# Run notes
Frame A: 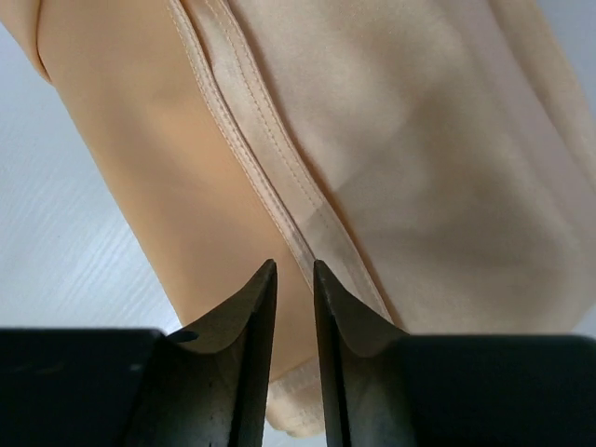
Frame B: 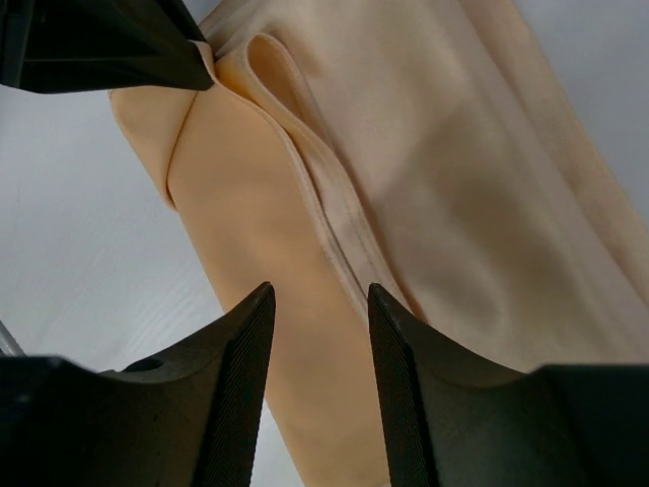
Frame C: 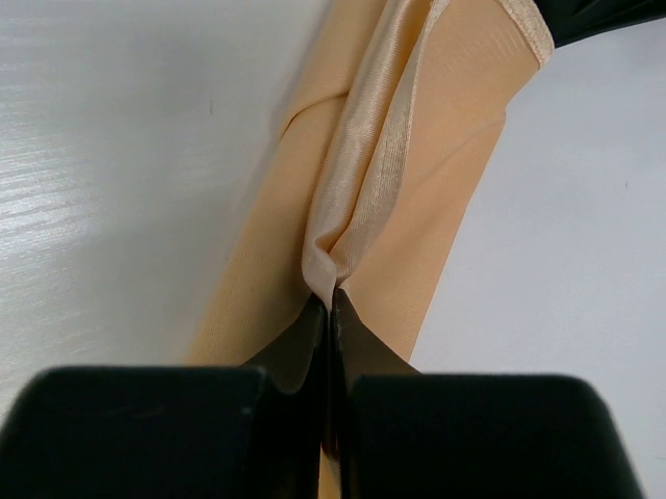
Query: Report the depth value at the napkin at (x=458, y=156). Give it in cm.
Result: 17.1
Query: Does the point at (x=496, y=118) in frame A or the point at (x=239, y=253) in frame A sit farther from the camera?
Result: point at (x=239, y=253) in frame A
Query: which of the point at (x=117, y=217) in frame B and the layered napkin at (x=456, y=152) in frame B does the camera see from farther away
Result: point at (x=117, y=217) in frame B
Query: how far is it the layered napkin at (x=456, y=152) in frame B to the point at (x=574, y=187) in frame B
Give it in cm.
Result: 4.6
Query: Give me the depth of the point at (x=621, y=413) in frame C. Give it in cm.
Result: 29.3
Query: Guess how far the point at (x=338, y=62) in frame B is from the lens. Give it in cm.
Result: 17.5
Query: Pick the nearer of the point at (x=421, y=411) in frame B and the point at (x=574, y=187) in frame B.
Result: point at (x=421, y=411) in frame B
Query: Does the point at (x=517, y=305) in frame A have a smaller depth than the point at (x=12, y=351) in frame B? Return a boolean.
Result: True
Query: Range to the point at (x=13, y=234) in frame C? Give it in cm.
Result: 10.6
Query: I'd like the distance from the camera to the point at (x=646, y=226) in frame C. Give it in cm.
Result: 25.6
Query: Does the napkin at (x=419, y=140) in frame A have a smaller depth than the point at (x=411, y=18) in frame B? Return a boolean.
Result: True
